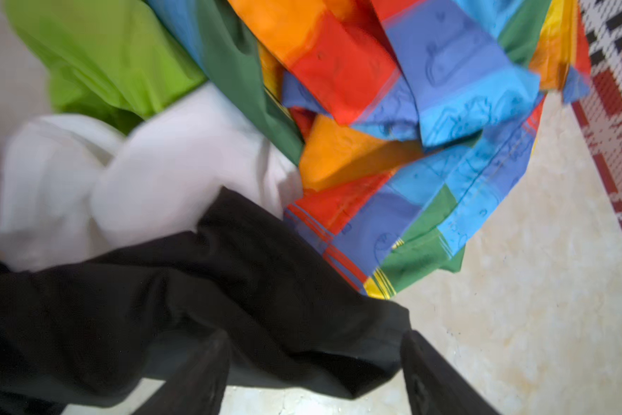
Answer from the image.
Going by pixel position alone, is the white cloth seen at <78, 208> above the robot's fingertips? Yes
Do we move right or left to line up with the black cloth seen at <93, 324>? Left
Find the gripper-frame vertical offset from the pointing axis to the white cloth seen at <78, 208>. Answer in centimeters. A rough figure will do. 3 centimeters up
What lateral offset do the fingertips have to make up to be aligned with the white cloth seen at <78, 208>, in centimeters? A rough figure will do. 13 centimeters left
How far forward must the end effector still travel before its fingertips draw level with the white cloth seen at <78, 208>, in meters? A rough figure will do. 0.06 meters
